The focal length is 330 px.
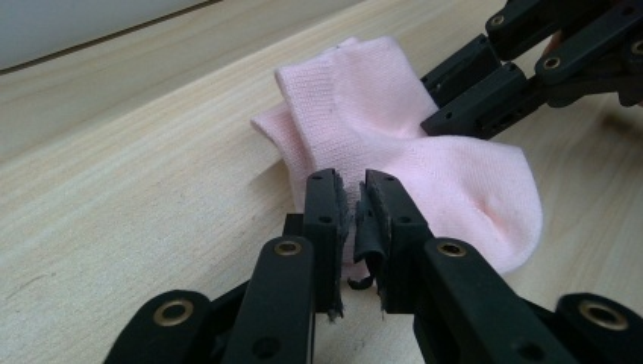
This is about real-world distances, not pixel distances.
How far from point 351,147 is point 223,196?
5.3 cm

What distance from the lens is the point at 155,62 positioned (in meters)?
0.15

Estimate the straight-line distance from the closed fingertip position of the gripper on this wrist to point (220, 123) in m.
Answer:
0.07

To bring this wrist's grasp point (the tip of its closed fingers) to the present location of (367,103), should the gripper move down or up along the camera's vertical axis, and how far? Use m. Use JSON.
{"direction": "up", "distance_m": 0.033}

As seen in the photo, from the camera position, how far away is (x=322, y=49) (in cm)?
17.7

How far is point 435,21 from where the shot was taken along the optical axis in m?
0.21

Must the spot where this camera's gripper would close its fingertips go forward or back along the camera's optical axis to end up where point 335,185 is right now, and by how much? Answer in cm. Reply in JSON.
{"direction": "back", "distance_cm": 2.8}

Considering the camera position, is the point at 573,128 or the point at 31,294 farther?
the point at 573,128

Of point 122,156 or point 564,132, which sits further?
point 564,132

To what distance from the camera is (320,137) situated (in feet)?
0.31

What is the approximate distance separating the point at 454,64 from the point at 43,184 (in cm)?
16.3

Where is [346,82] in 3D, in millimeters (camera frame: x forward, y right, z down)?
(102, 8, -31)

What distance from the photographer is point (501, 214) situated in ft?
0.31

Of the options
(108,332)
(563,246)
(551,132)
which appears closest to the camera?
(108,332)

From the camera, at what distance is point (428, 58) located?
0.19 metres

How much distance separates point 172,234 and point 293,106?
6.0cm

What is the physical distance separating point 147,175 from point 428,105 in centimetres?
10.9

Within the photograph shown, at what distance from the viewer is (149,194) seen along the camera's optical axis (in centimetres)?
11.7

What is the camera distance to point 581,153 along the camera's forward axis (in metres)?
0.17

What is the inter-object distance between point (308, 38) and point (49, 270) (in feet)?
0.50

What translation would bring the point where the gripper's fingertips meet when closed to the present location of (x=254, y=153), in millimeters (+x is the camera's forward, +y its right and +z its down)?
(21, -37, -19)

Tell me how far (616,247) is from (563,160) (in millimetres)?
48

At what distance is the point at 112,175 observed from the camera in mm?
118

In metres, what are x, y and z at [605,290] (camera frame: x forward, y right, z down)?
(0.133, 0.116, 0.044)

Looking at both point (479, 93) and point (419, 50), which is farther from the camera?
point (419, 50)

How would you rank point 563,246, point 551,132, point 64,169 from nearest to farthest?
point 64,169, point 563,246, point 551,132

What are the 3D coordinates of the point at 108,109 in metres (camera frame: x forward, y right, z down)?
(0.131, -0.085, -0.029)
